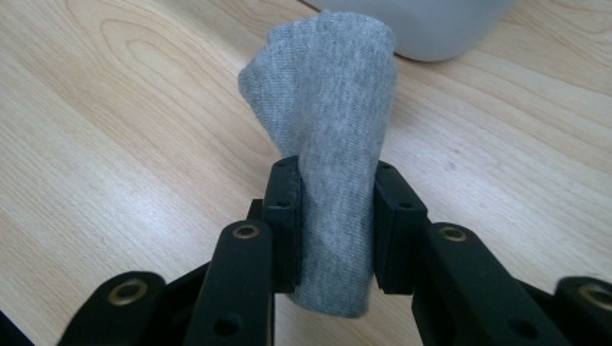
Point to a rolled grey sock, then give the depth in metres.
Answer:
(328, 137), 0.081 metres

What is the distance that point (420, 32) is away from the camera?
13.3cm

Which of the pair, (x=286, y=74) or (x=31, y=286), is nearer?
(x=286, y=74)

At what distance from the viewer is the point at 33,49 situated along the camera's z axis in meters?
0.17

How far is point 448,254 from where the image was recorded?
0.204 ft

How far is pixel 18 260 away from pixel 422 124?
0.683 ft

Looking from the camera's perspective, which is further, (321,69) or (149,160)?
(149,160)

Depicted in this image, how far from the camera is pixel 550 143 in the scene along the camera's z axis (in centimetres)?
14.8

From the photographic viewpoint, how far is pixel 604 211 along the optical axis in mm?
141

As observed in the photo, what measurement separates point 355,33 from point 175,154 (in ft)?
0.37

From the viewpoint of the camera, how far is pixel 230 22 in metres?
0.17

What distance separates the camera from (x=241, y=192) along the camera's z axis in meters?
0.15

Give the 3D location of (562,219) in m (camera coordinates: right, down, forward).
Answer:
(0.116, 0.021, 0.141)

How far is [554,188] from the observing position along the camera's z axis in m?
0.14

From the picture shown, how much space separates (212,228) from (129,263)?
0.142 ft

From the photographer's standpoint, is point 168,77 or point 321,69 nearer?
point 321,69

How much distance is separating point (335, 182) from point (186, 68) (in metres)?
0.13

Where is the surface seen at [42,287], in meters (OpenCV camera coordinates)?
(-0.126, 0.055, 0.149)
